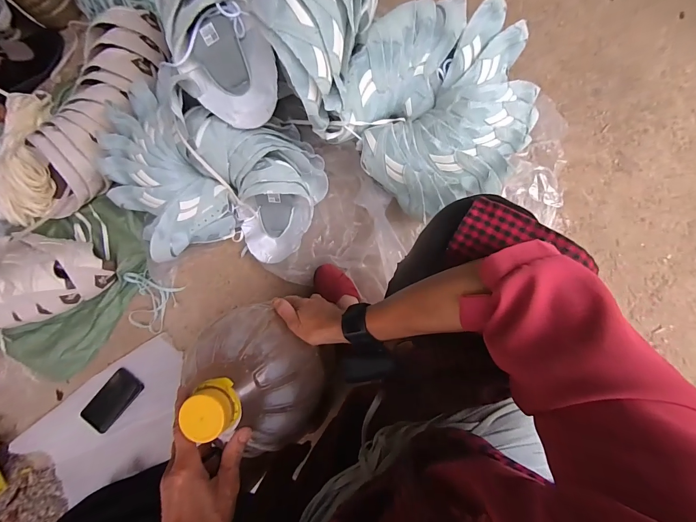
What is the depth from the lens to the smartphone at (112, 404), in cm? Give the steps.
Edges: (134, 375), (90, 425)
True size across the line of sight ≈ 15.9 cm
Size in the image = √((134 - 90)² + (425 - 375)²) = 67 px
Focal length ≈ 320 px
Distance = focal length · true size / size in the image = 320 · 15.9 / 67 = 75.9 cm
